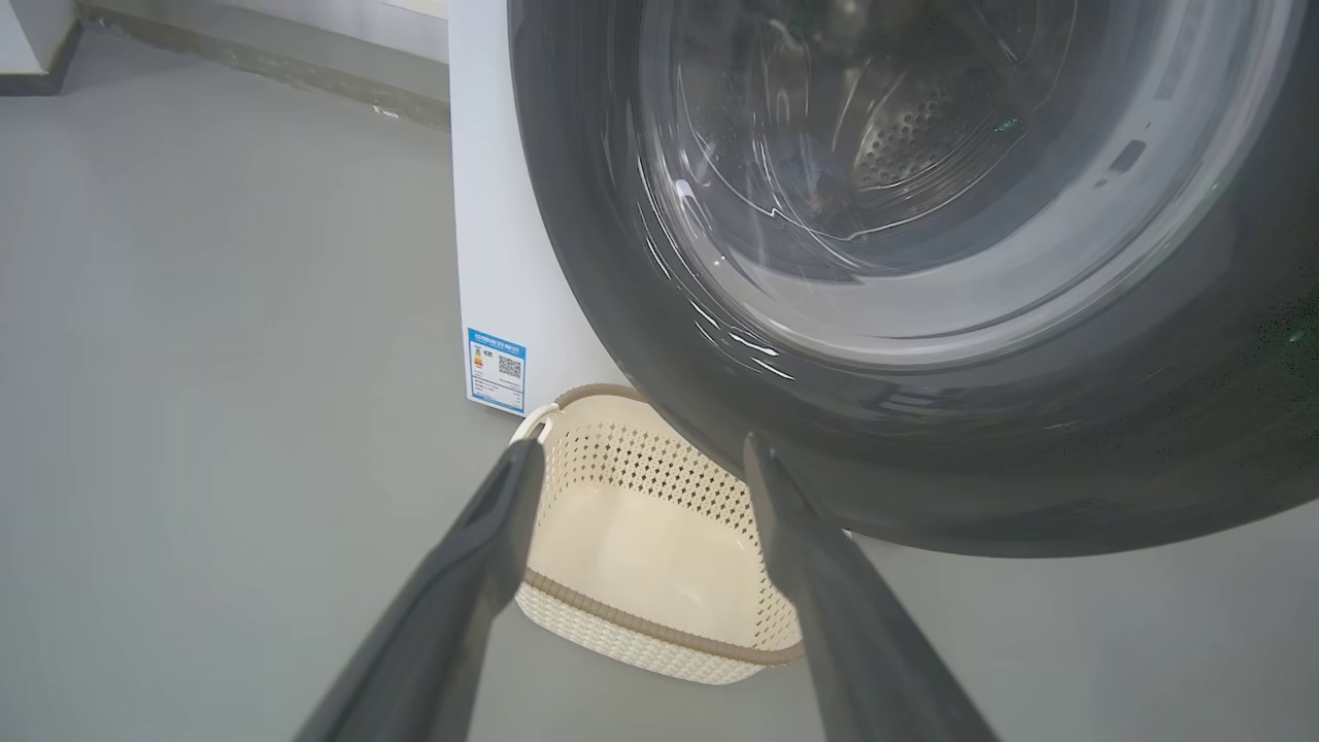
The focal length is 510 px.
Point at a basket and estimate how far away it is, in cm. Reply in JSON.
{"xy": [647, 585], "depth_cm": 49.2}
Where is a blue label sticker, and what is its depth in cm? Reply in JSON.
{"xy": [497, 357], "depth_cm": 52.5}
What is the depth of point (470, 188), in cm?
41.1
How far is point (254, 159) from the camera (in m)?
0.855
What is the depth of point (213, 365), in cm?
55.2
